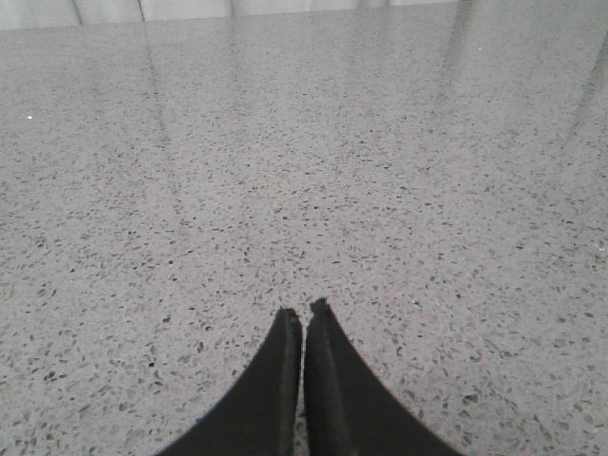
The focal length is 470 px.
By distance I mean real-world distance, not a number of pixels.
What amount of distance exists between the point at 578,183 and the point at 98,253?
0.240m

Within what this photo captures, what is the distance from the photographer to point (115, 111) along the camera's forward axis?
0.347 meters

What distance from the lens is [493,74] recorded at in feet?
1.261

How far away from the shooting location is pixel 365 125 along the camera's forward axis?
313 millimetres

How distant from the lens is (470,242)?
209mm

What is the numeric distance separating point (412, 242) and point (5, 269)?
0.179 m

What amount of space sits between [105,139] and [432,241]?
0.720ft

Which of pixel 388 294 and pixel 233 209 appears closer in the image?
pixel 388 294

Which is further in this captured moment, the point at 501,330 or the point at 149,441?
the point at 501,330

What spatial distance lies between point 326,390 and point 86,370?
11.6 centimetres

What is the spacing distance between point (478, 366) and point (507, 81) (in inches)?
11.02

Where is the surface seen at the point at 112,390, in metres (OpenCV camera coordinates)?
(-0.063, 0.059, 0.154)

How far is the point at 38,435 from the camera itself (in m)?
0.142

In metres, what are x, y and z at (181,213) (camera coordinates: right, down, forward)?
(-0.062, 0.002, 0.236)

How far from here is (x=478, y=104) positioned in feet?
1.098

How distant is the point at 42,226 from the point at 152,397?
0.401 feet

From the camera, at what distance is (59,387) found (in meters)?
0.156

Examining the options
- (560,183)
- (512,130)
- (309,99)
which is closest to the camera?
(560,183)

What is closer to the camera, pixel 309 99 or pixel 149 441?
pixel 149 441

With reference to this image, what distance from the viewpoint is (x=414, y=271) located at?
0.196 m

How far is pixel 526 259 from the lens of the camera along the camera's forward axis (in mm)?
199

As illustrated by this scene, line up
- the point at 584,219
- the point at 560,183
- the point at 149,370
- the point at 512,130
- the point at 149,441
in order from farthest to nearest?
the point at 512,130 → the point at 560,183 → the point at 584,219 → the point at 149,370 → the point at 149,441

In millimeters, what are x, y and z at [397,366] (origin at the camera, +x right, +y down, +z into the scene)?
(31, 53, 158)
